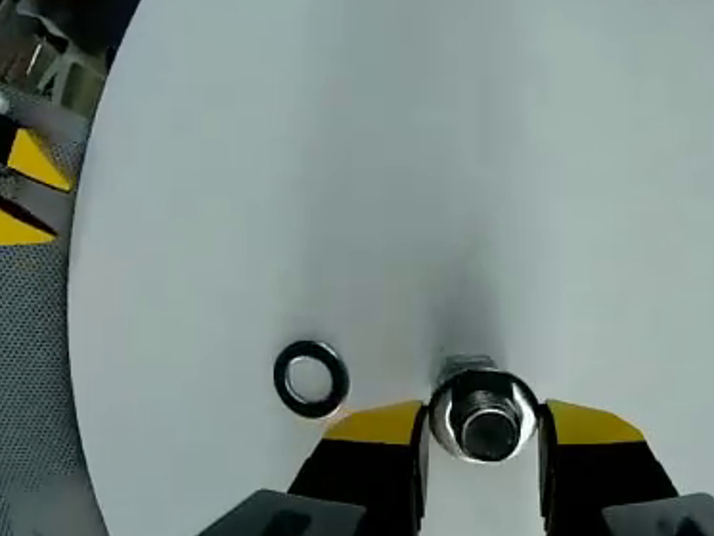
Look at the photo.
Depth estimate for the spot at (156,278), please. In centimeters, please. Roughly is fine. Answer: 20 centimeters
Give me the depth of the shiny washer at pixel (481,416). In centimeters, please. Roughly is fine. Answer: 11 centimeters
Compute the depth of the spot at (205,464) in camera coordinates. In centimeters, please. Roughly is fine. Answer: 19 centimeters
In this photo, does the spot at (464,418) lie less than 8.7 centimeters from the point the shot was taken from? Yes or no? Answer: No
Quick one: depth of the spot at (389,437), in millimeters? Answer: 88 millimeters
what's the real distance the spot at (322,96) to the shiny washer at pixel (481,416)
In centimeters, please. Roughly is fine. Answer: 16 centimeters
